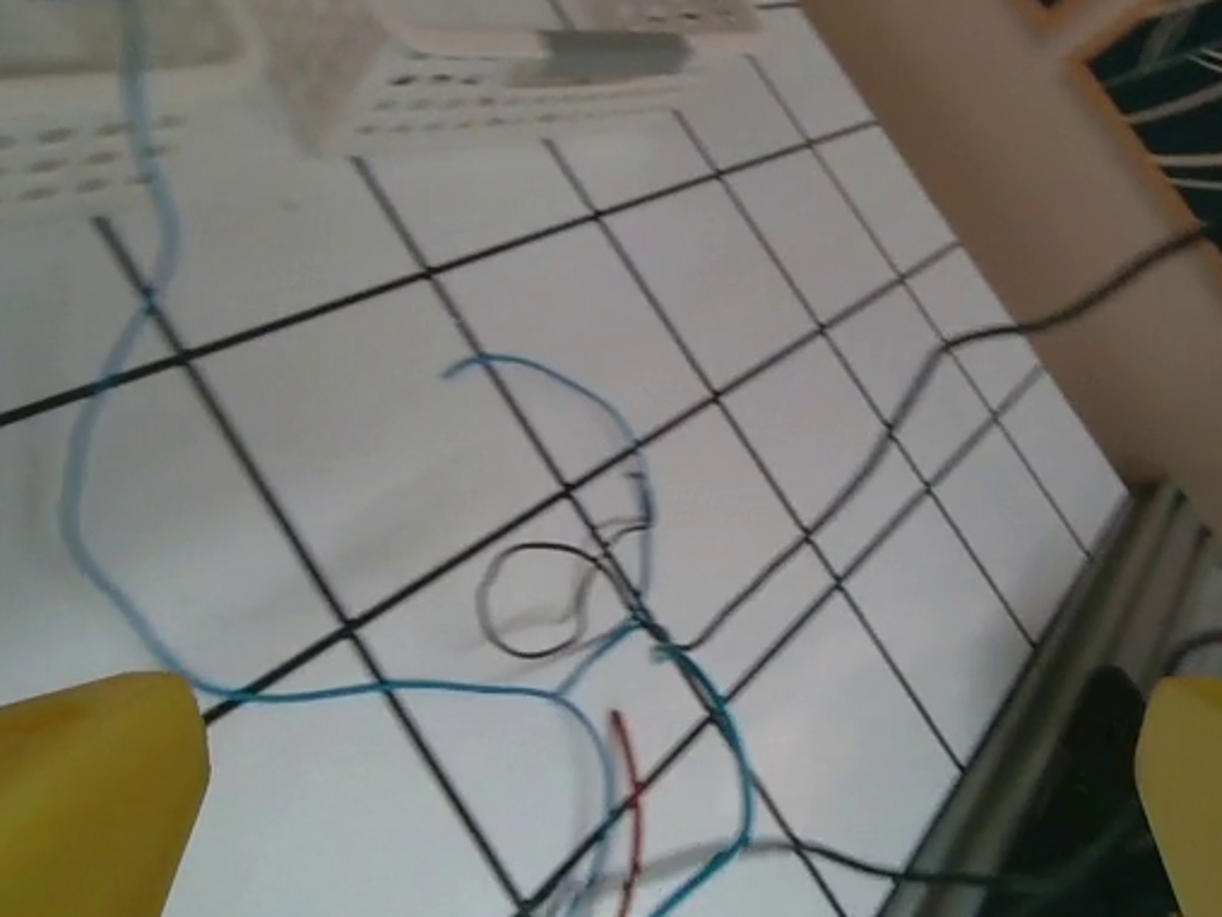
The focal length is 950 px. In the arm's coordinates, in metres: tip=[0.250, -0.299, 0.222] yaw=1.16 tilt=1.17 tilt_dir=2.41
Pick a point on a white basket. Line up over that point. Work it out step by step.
White basket: pixel (402, 44)
Going straight down, the gripper lands at: (167, 899)
Error right in the picture ≈ -0.014 m (measured in the arm's xy plane; from this camera angle, the point appears right of the landing spot)
Error up in the picture ≈ 0.232 m
Picture right, in the arm's axes = (cos(yaw), sin(yaw)) = (cos(1.16), sin(1.16)) = (0.399, 0.917)
Picture up, in the arm's axes = (-sin(yaw), cos(yaw)) = (-0.917, 0.399)
Move = error right * picture right + error up * picture up = -0.014 * (0.399, 0.917) + 0.232 * (-0.917, 0.399) = (-0.218, 0.080) m
Goal = tip + move = (0.250, -0.299) + (-0.218, 0.080) = (0.032, -0.219) m
Distance to move = sqrt((-0.218)^2 + 0.080^2) = 0.232 m
Lined up before the move (within 0.02 m)? 0.232 >= 0.02, so no
